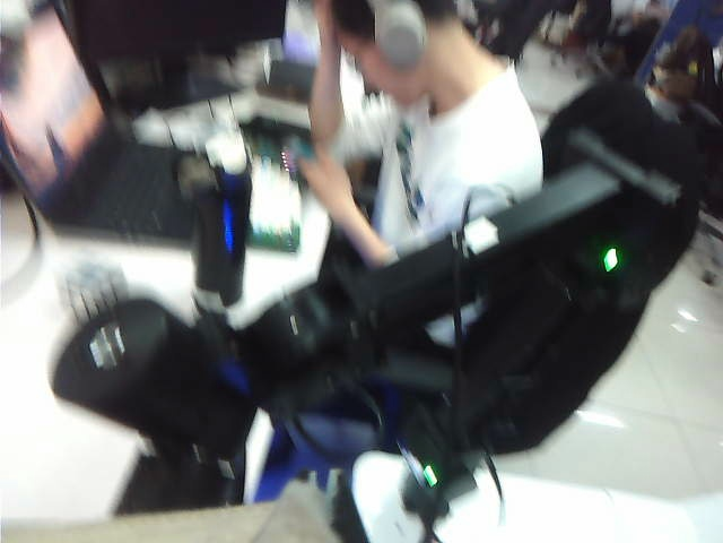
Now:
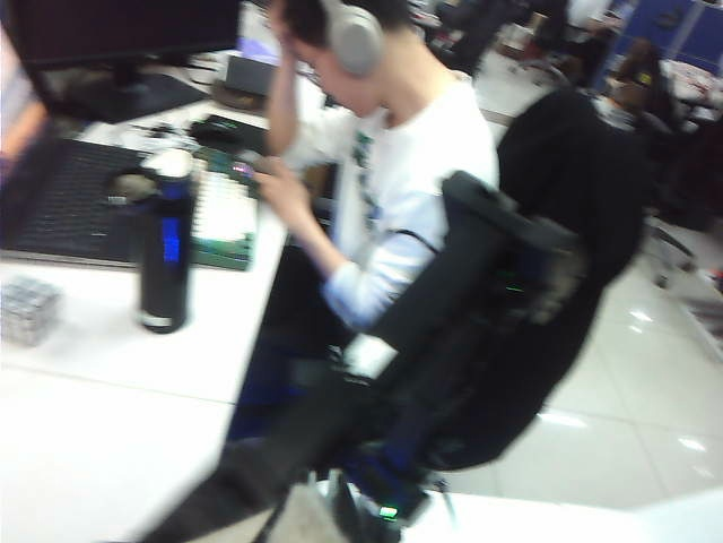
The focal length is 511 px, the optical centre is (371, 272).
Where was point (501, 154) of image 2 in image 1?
[544, 145]
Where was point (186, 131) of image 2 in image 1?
[232, 123]
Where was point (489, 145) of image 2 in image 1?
[536, 134]
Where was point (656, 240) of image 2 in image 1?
[705, 235]
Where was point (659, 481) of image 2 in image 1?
[701, 481]
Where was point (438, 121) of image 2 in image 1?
[484, 109]
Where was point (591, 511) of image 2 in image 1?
[636, 499]
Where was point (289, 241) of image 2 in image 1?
[334, 228]
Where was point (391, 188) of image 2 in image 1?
[436, 178]
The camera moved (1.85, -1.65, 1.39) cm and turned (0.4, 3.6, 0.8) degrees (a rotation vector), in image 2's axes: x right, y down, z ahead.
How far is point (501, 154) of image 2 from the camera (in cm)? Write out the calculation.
In image 1: (544, 145)
Lens distortion: small
Without the rotation = (544, 145) rotated by (-0.4, -3.6, -0.8) degrees = (507, 149)
Shift in x = 507 - 501 = 6 px, too small to triangulate
Depth by eye: about 105.7 cm
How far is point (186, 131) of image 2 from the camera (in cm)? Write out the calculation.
In image 1: (232, 123)
Lens distortion: small
Without the rotation = (232, 123) rotated by (-0.4, -3.6, -0.8) degrees = (195, 126)
Shift in x = 195 - 186 = 9 px, too small to triangulate
Depth by eye: about 121.5 cm
